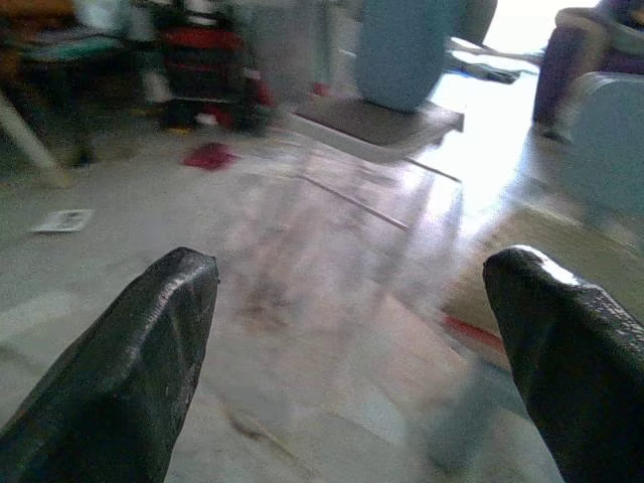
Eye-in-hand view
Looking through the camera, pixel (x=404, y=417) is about 87 centimeters away.
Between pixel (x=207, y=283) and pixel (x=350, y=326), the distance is 98 centimeters.
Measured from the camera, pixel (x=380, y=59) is 105 centimeters away.
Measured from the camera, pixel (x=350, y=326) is 104 centimeters away.
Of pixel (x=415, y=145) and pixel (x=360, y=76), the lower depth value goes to pixel (x=415, y=145).
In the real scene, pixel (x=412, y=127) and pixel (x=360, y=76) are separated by 22 centimeters, point to point.
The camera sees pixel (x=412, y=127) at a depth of 102 centimeters.
